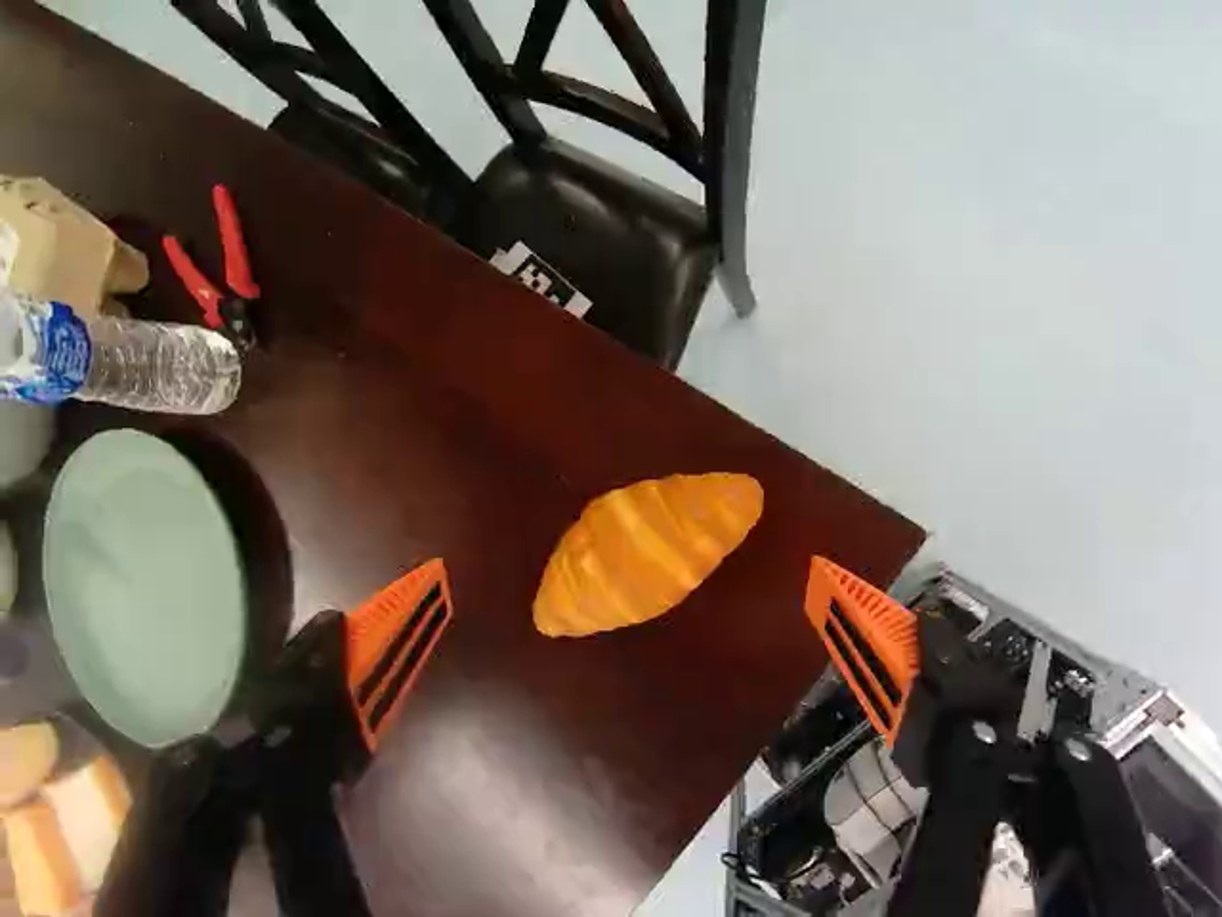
If the ridged golden croissant at (646,543) were pushed sideways until it fit snugly against the bottle at (134,363), which way would it travel in the photo, left or right?
left

If this image were shown on a transparent display and viewed from its back, is the bottle at (134,363) to the right or left of the ridged golden croissant at (646,543)?
right

If the picture were mirrored top-to-bottom, would the ridged golden croissant at (646,543) then sit nearer the bottom edge than the bottle at (134,363)?
no

